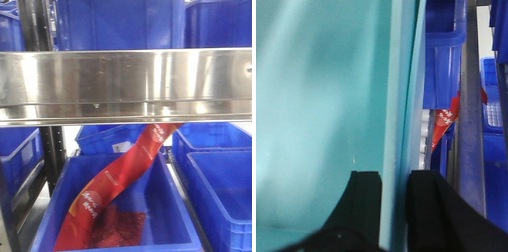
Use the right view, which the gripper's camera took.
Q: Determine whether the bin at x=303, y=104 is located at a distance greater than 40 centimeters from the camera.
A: no
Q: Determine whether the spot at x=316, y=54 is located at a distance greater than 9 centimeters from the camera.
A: yes
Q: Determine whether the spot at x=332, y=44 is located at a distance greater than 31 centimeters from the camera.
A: no
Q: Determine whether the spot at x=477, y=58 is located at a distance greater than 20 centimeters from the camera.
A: yes
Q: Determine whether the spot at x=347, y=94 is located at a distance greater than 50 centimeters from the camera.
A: no
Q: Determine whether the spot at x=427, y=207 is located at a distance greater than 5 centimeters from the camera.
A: yes
